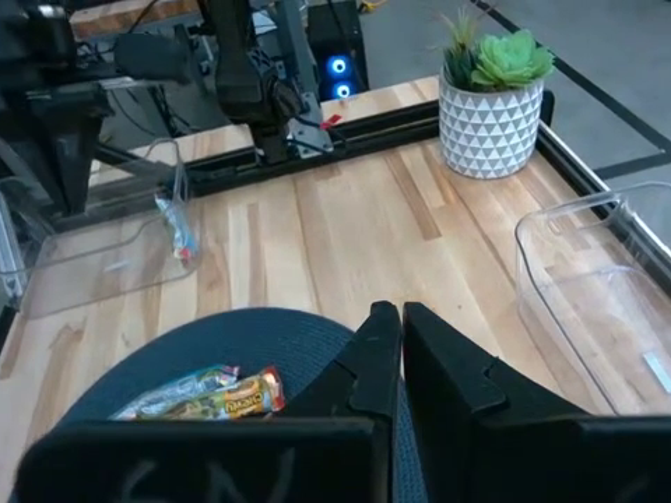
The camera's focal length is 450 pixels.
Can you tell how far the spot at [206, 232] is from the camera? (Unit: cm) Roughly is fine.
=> 64 centimeters
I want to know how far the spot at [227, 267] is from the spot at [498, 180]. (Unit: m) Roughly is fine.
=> 0.38 meters
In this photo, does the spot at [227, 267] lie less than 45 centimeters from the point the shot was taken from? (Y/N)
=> N
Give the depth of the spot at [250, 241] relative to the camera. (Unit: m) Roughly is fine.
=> 0.61 meters
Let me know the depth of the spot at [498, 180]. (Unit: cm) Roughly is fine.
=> 60 centimeters
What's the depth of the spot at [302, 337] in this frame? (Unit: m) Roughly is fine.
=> 0.49 meters
